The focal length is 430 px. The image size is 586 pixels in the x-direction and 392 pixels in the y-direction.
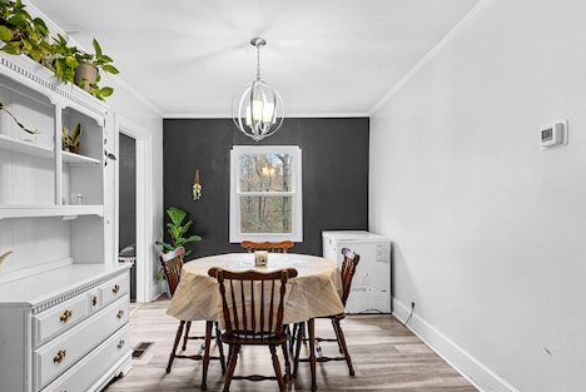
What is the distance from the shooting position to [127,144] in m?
5.66

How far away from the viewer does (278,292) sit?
263cm

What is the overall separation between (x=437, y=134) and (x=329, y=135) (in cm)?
255

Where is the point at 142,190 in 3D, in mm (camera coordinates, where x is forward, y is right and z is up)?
(5264, -1887, 60)

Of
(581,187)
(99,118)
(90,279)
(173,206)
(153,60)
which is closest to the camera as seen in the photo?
(581,187)

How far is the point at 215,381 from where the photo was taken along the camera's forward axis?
294 cm

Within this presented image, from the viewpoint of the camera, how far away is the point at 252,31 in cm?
325

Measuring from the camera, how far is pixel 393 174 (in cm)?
502

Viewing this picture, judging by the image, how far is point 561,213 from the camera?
2147 mm

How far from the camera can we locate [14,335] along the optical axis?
5.98 ft

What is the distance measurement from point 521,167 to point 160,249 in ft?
14.3

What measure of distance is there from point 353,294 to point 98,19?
3.68 m

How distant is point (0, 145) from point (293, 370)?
92.3 inches

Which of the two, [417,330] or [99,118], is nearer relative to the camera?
[99,118]

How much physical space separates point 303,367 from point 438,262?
1.42 meters

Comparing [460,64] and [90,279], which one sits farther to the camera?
[460,64]

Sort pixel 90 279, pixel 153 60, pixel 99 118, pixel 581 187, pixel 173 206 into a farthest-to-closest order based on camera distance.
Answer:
pixel 173 206 → pixel 153 60 → pixel 99 118 → pixel 90 279 → pixel 581 187

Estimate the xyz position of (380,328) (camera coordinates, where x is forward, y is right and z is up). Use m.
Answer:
(4.31, 0.86, -1.33)

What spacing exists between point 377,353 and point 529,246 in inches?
65.6

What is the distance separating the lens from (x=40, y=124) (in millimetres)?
2638

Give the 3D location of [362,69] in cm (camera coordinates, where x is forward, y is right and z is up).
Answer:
(424, 66, 122)

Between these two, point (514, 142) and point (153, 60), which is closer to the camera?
point (514, 142)

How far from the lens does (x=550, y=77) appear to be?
2.27 metres
